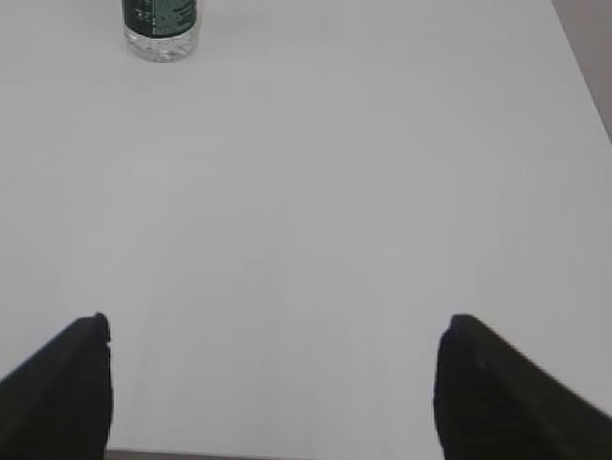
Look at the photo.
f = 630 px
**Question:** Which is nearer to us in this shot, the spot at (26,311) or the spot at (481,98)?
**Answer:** the spot at (26,311)

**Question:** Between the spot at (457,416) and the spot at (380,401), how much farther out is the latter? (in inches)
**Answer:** approximately 9.7 in

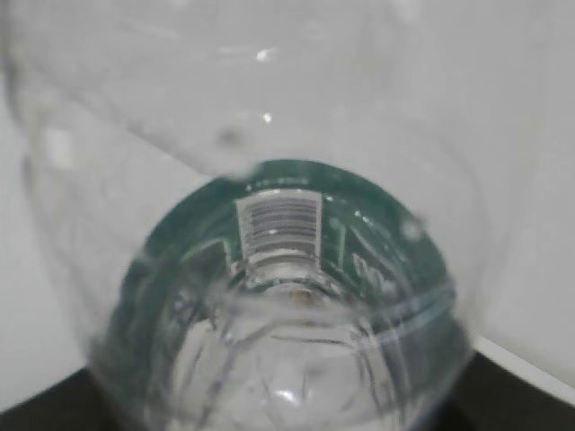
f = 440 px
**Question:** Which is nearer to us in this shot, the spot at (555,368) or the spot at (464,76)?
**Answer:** the spot at (464,76)

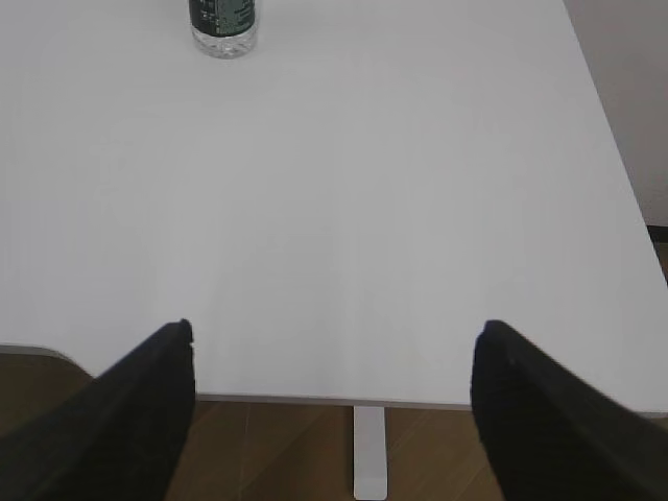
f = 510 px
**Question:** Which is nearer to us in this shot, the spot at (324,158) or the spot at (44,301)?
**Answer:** the spot at (44,301)

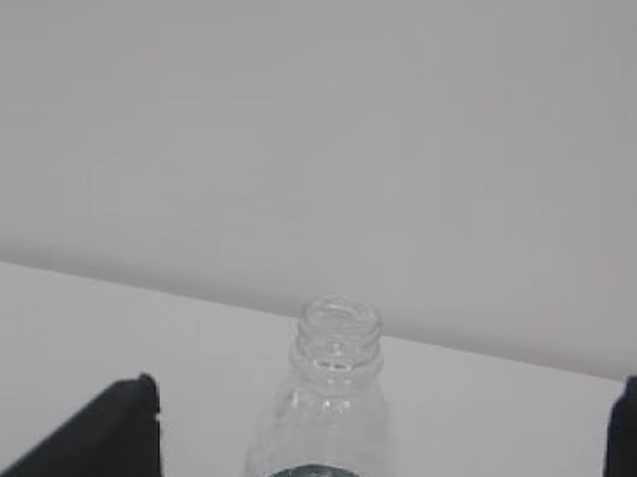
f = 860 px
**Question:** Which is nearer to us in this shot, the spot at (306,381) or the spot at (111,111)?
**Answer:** the spot at (306,381)

